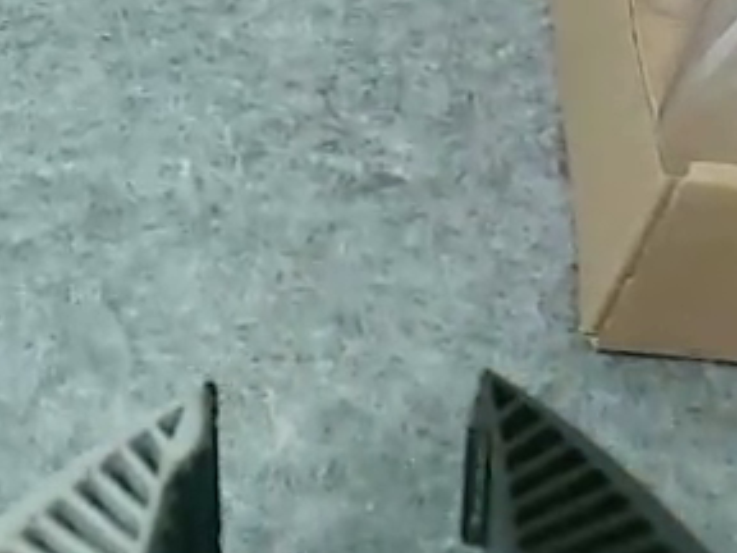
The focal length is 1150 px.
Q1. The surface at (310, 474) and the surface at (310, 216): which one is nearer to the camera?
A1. The surface at (310, 474).

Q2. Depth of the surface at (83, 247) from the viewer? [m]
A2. 0.236 m.

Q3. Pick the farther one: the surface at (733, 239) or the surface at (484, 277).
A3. The surface at (484, 277).

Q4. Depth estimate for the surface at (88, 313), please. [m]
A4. 0.227 m.

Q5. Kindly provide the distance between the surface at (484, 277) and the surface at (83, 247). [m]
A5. 0.084 m.

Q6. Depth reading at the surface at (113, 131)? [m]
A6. 0.254 m.

